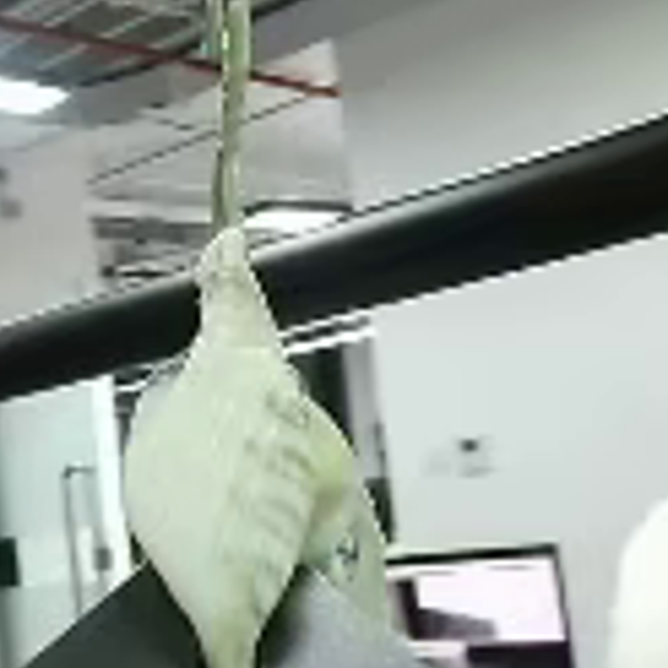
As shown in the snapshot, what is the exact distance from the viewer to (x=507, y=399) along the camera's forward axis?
4468 millimetres

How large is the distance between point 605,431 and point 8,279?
2.94m

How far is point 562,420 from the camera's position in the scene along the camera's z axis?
4336mm

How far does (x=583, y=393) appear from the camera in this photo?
4303 mm

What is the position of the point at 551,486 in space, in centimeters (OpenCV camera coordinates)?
(73.9, 52.2, 432.7)

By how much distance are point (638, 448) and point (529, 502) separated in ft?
1.39

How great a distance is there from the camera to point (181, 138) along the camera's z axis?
6.22 m

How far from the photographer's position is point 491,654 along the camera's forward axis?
3.14 metres

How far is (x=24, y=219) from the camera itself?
5.89 m

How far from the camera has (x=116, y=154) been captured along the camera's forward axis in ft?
20.32

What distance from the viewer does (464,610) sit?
3199mm

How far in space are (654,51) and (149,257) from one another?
2.83 m

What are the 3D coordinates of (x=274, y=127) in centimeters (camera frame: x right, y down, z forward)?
(-27.1, -92.3, 565.3)

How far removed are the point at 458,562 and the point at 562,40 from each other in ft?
6.72

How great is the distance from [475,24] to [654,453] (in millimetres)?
1682

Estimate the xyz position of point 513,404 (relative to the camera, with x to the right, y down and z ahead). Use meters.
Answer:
(0.626, 0.251, 4.454)

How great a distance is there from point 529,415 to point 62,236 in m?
2.66

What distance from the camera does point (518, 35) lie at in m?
4.55
